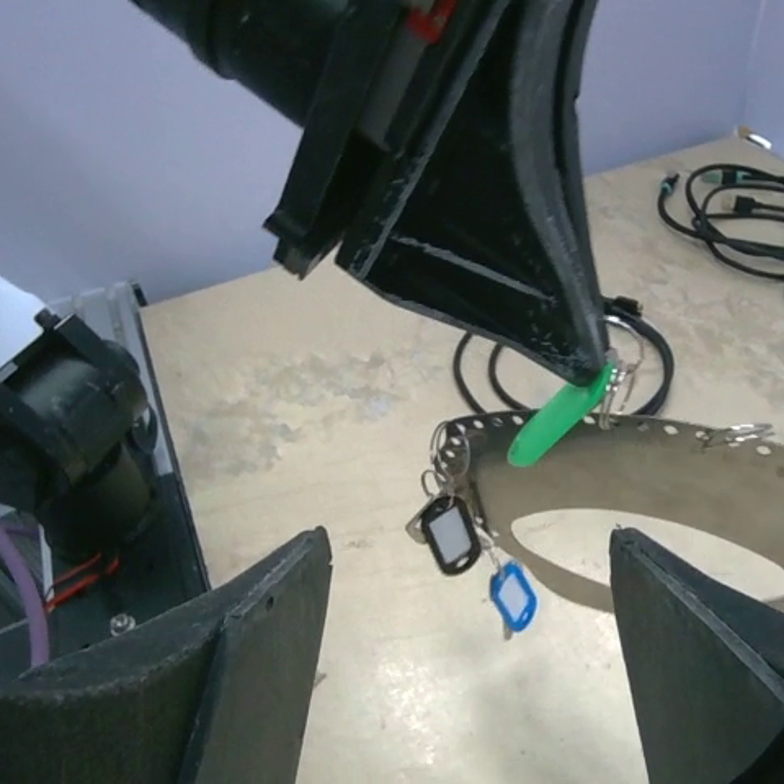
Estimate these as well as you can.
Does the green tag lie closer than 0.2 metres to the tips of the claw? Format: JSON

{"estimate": true}

